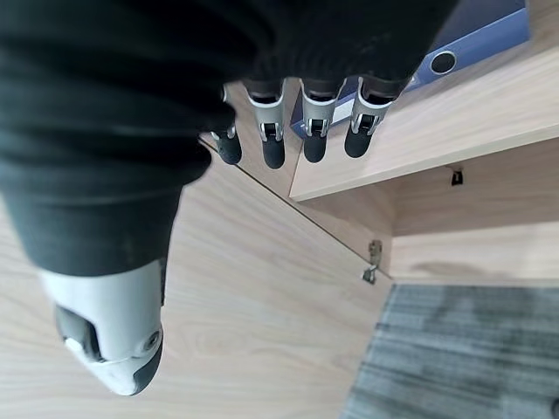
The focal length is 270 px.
Estimate depth: the spot at (x=120, y=263). Use cm. Return JSON. -> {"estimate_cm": 6.1}
How far into the scene is the spot at (x=431, y=126), counting from the camera in cm? Return JSON. -> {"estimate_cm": 31.7}
What's the distance to the spot at (x=286, y=245) from the camera position in cm? Return JSON. -> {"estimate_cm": 46.8}
Find the depth of the spot at (x=111, y=343). Use cm. Return JSON. -> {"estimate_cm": 7.0}
Need the farther of the spot at (x=273, y=89) and the spot at (x=135, y=392) from the camera. Return JSON. -> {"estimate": "spot at (x=273, y=89)"}
Can you estimate how far the spot at (x=286, y=245) is from the spot at (x=273, y=89) in cm? Return JSON. -> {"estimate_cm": 36.5}
Estimate the distance that separates the spot at (x=111, y=343) and the spot at (x=431, y=126). Use cm. Return JSON. -> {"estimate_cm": 36.7}
